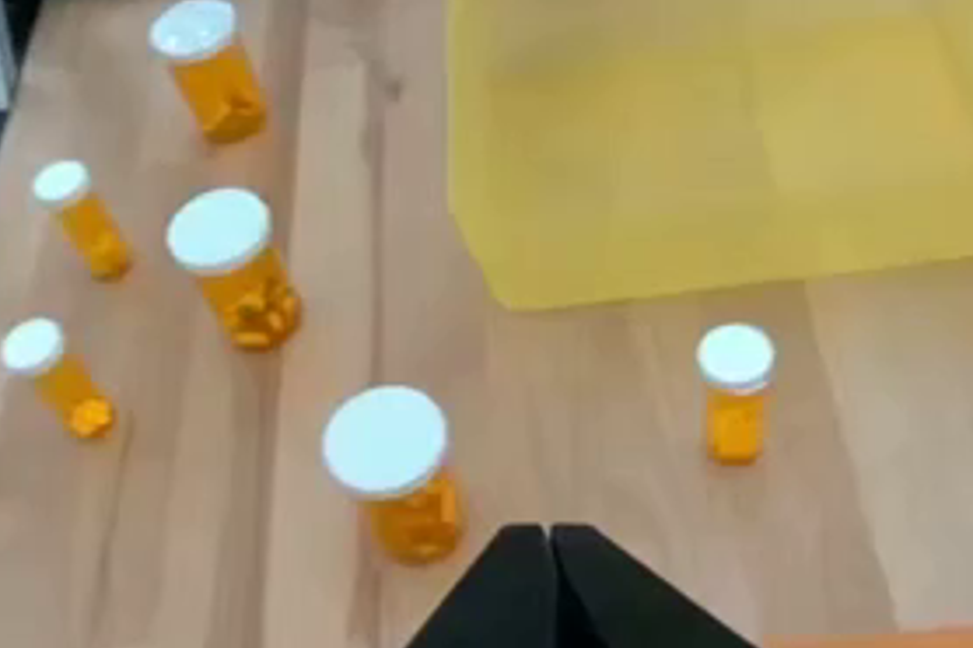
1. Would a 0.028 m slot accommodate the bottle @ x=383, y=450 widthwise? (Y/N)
N
